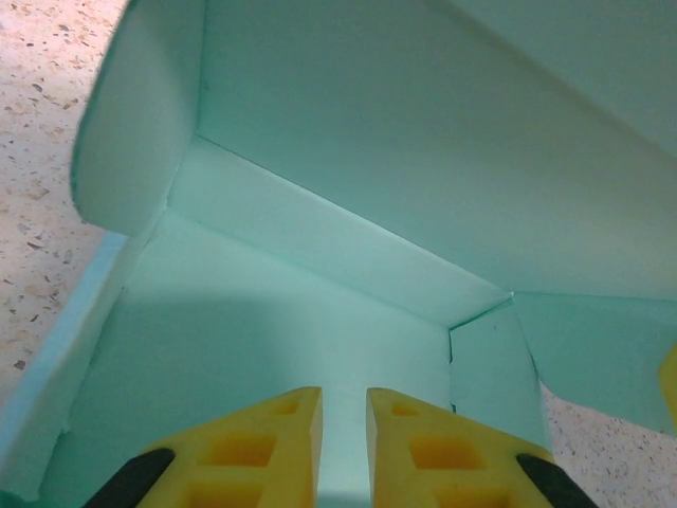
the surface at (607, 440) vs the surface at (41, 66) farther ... The surface at (607, 440)
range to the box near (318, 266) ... 16cm
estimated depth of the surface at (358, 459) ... 14cm
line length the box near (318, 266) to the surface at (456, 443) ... 10cm
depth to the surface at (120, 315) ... 13cm
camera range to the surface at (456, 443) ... 7cm
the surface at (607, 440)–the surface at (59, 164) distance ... 30cm
